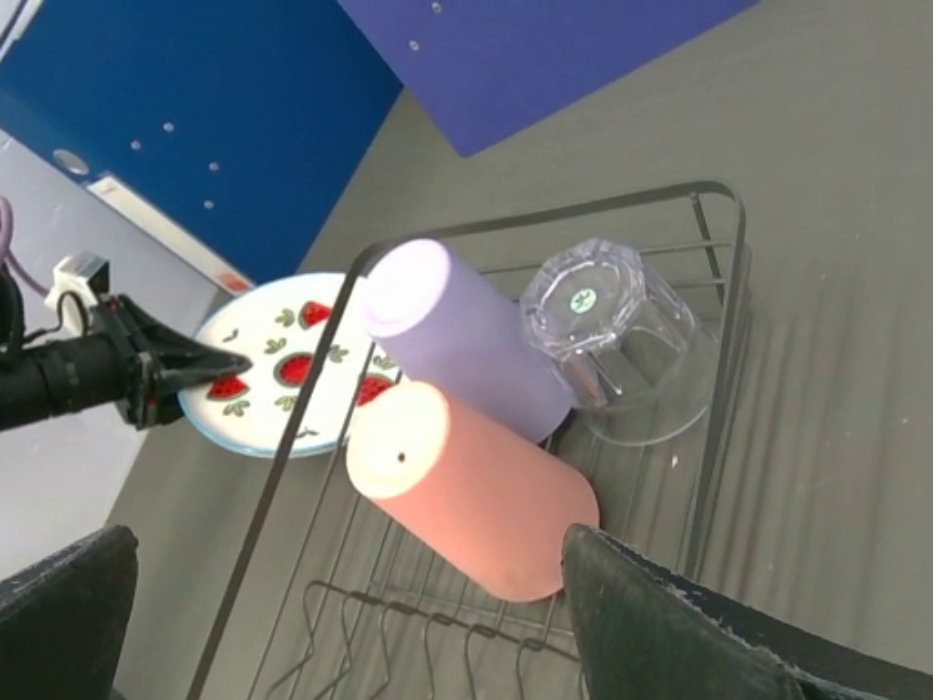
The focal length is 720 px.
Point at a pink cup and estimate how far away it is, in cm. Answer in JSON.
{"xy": [494, 502], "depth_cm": 33.2}
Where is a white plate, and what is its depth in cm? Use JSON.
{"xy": [276, 323], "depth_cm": 62.3}
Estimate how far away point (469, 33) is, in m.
0.541
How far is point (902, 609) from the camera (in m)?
0.309
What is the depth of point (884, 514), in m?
0.327
